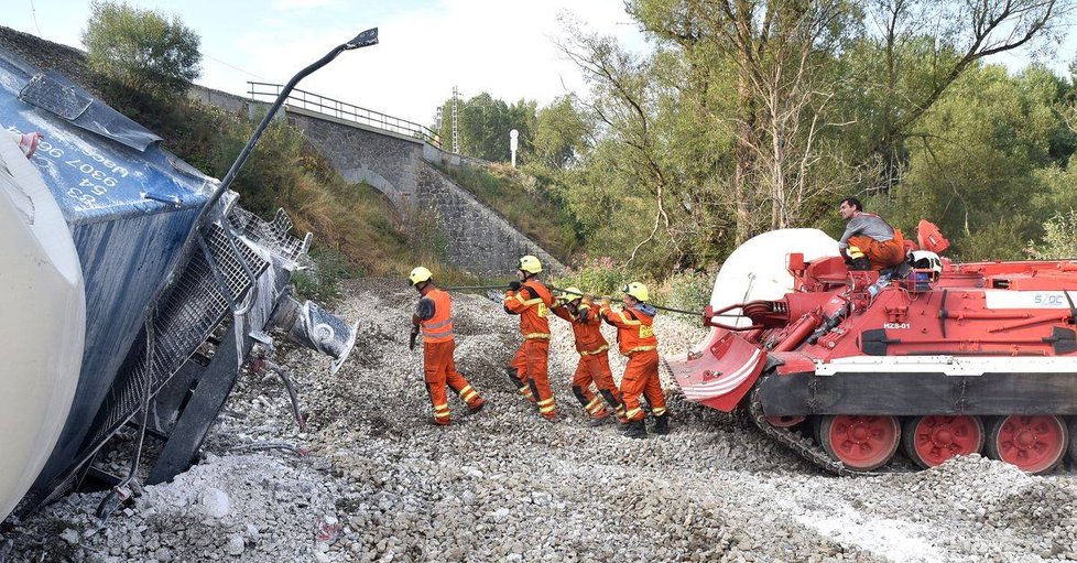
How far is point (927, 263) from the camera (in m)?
6.98
